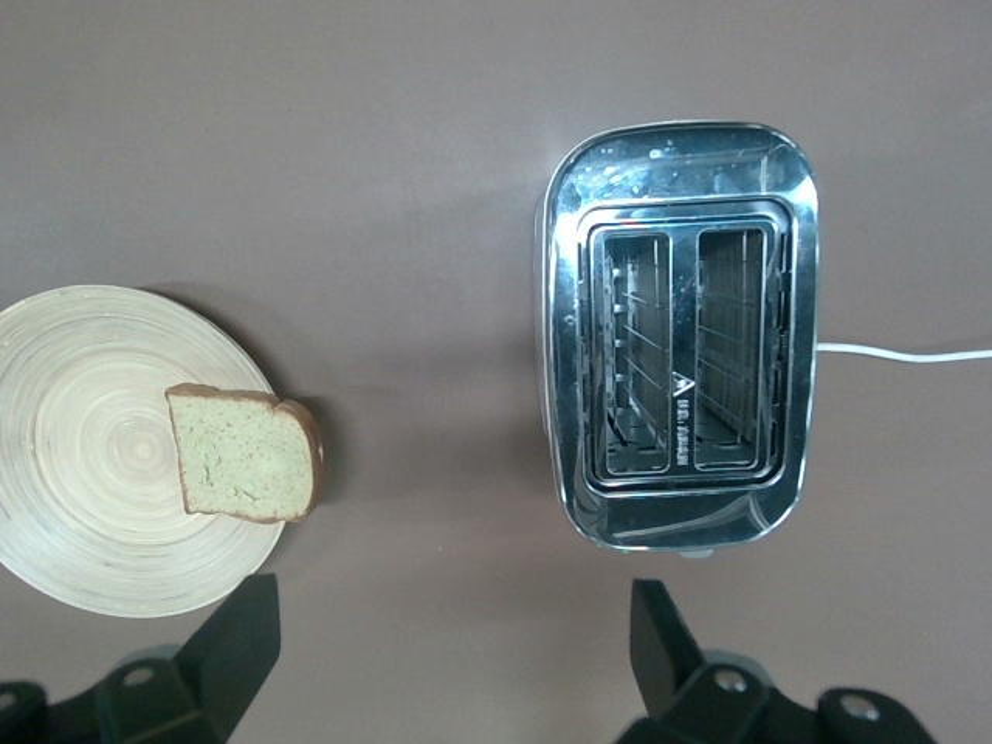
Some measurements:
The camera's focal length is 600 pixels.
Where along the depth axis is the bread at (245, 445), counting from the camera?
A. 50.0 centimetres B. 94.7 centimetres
A
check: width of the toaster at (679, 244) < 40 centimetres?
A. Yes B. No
A
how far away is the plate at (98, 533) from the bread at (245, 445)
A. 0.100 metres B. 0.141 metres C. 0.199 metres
C
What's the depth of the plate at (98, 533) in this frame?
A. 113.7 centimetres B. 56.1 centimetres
B
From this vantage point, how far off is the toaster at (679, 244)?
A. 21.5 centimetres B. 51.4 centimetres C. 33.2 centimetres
C
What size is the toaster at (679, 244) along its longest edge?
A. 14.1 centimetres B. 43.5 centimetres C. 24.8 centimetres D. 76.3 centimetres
C
